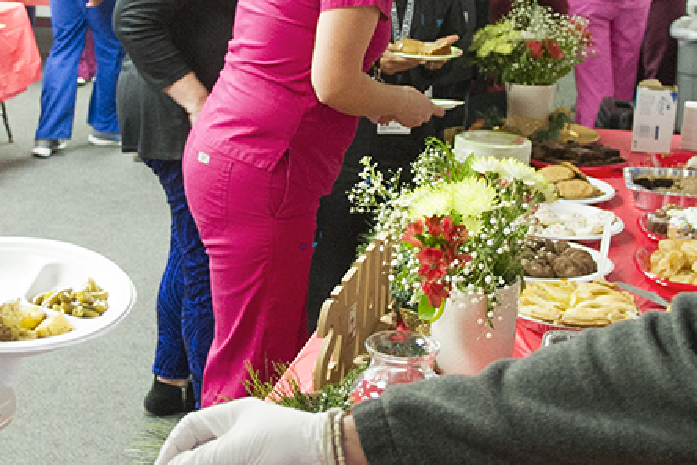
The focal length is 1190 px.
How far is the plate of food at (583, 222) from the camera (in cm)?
256.2
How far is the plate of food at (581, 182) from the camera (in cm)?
284.8
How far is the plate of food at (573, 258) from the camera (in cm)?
228.5
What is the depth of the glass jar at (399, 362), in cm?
170.5
